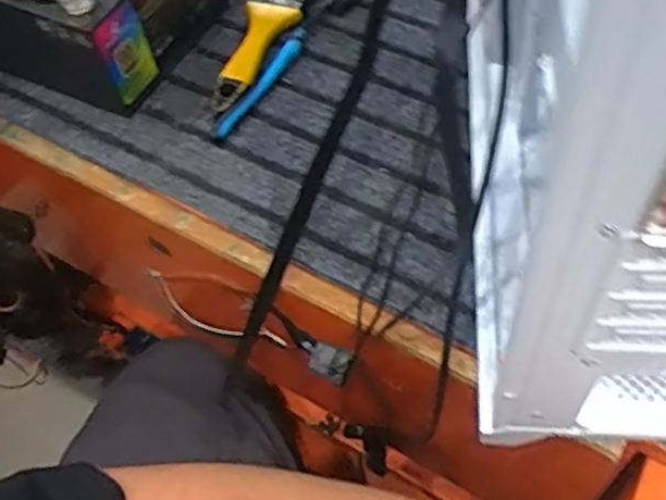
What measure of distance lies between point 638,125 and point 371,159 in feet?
1.128

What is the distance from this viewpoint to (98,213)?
2.714 ft

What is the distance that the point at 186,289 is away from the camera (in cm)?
72.4

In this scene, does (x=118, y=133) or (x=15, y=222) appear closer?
(x=118, y=133)

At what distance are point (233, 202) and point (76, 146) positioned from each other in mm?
135

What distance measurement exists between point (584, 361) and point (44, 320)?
2.148 feet

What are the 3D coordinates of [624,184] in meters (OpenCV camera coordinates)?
(0.081, -0.018, 0.202)

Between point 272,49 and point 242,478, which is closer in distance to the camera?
point 242,478

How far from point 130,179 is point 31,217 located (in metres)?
0.161

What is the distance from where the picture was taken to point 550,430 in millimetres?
376

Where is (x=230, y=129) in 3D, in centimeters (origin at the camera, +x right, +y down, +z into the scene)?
(-7.5, -8.8, 53.7)

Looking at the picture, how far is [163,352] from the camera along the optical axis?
716 millimetres

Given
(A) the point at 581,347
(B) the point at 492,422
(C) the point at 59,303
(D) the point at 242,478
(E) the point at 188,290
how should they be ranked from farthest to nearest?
(C) the point at 59,303 > (E) the point at 188,290 > (B) the point at 492,422 > (D) the point at 242,478 > (A) the point at 581,347

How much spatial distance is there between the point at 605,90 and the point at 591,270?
83 millimetres

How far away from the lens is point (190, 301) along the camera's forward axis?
2.428ft

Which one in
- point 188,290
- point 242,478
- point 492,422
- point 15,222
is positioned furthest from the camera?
point 188,290

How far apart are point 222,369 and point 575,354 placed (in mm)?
445

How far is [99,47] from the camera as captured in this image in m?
0.493

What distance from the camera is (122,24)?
49.9 centimetres

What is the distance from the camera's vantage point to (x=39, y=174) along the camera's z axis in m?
0.784

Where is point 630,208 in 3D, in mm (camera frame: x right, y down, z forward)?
(86, -12, 211)

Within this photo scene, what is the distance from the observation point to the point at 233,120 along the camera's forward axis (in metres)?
0.540
